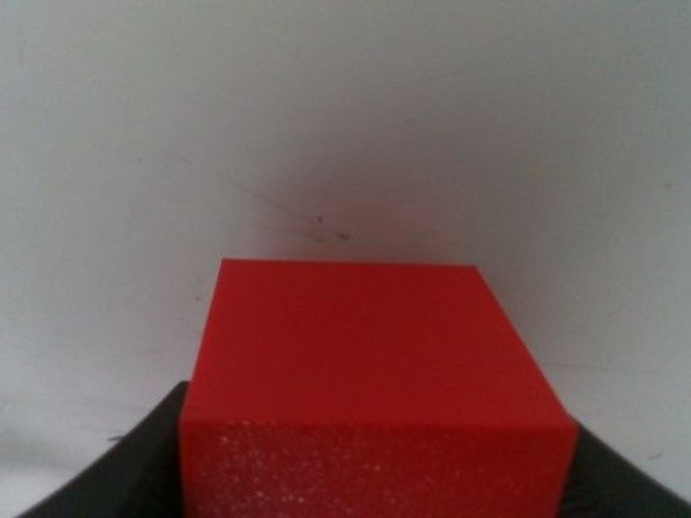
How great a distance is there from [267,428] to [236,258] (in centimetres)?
5.7

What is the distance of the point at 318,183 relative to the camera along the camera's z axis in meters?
0.122

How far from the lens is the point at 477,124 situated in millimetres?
118

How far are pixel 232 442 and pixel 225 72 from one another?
0.068 metres

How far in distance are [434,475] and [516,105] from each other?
2.65 inches

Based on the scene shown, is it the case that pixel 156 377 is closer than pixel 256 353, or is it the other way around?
pixel 256 353

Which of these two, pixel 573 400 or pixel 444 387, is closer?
pixel 444 387

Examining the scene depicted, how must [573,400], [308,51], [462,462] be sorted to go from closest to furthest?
[462,462]
[308,51]
[573,400]

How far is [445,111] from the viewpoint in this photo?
0.386 feet

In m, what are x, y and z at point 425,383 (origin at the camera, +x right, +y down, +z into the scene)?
(0.010, 0.016, 0.086)

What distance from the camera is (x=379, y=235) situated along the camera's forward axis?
0.125 meters

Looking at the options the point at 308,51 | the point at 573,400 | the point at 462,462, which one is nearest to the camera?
the point at 462,462

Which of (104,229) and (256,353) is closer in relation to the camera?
(256,353)

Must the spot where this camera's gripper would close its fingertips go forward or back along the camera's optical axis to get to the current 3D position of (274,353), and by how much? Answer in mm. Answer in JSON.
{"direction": "back", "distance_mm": 30}

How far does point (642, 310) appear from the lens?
129mm

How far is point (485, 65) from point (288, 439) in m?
0.074

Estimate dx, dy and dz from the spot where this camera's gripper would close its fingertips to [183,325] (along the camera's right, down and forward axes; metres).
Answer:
(-0.034, -0.019, 0.014)

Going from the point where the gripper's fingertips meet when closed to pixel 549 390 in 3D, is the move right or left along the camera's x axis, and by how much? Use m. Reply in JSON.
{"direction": "right", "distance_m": 0.027}

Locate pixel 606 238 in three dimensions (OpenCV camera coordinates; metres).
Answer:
(0.048, -0.004, 0.125)

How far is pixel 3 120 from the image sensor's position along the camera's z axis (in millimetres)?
119

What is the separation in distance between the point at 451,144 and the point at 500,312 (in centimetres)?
3.2

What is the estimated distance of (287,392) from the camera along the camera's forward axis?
82 millimetres

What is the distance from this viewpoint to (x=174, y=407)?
0.328 feet

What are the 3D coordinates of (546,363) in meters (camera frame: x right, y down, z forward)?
(0.040, 0.021, 0.134)

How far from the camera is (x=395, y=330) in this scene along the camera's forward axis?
0.322ft

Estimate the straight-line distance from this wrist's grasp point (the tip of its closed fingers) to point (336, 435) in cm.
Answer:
4.3

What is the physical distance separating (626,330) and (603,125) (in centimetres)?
4.1
